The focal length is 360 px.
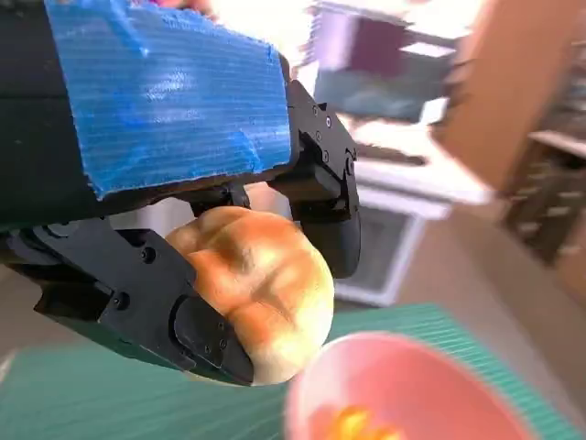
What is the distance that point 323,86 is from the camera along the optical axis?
43.35 inches

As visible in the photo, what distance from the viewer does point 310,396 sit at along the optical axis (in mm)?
299

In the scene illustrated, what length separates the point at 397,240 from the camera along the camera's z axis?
1.361 meters

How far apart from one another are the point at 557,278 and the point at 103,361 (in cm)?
267.1

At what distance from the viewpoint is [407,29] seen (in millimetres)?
1032

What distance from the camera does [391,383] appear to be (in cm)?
34.5

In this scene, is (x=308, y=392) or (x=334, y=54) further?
(x=334, y=54)

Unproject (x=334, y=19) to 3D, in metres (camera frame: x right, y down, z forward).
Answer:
(0.121, -0.569, 1.001)

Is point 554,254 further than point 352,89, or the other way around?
point 554,254

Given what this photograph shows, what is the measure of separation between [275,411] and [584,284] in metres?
2.440

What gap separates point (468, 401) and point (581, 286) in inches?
92.95

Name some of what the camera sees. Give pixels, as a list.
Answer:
- bun (257,285)

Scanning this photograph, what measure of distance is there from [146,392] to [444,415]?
28.3cm

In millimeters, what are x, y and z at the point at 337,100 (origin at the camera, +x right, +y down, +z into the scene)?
(143, -382, 1124)

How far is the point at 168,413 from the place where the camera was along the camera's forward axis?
1.091 feet

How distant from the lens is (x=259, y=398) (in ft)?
1.208

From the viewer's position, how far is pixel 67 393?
33.0 cm

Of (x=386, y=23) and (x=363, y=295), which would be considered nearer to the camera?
(x=386, y=23)
